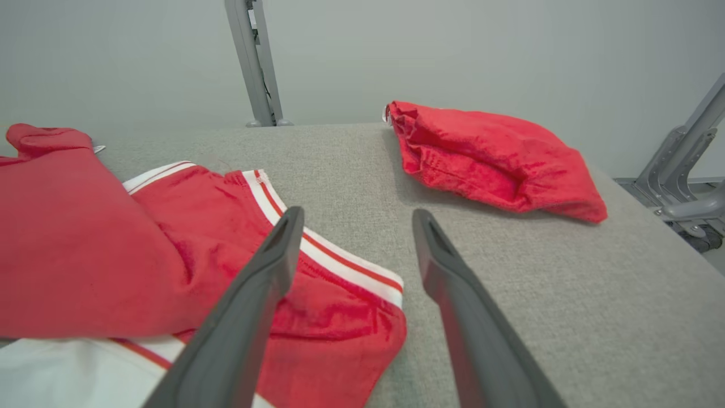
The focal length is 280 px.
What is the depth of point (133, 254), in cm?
13.7
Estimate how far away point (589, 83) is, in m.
0.60
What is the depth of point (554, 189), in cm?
20.1
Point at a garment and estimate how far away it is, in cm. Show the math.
Pixel: (487, 156)
Endpoints: (399, 140), (592, 181)
Size in the image = √((592 − 399)² + (181 − 140)²) = 197 px
Real size ≈ 15.3 cm
Distance = focal length × real size / size in the image = 280 × 15.3 / 197 = 21.7 cm
